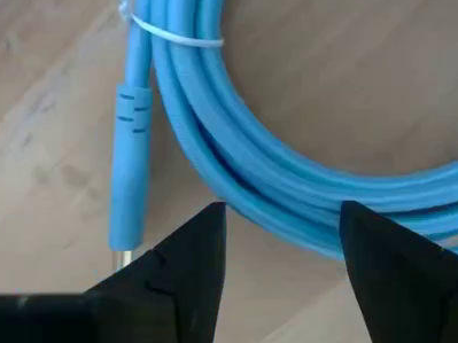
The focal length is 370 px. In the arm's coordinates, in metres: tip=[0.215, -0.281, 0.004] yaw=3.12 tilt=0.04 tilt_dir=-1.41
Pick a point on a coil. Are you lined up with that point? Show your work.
Coil: pixel (359, 157)
Going straight down, the gripper lands at: (280, 206)
Error right in the picture ≈ 0.025 m
Error up in the picture ≈ 0.014 m
Picture right, in the arm's axes = (cos(yaw), sin(yaw)) = (cos(3.12), sin(3.12)) = (-1.000, 0.022)
Picture up, in the arm's axes = (-sin(yaw), cos(yaw)) = (-0.022, -1.000)
Move = error right × picture right + error up × picture up = 0.025 × (-1.000, 0.022) + 0.014 × (-0.022, -1.000) = (-0.025, -0.013) m
Goal = tip + move = (0.215, -0.281) + (-0.025, -0.013) = (0.190, -0.294) m
Distance to move = √((-0.025)² + (-0.013)²) = 0.028 m
Lined up (within 0.02 m)? 0.028 ≥ 0.02, so no
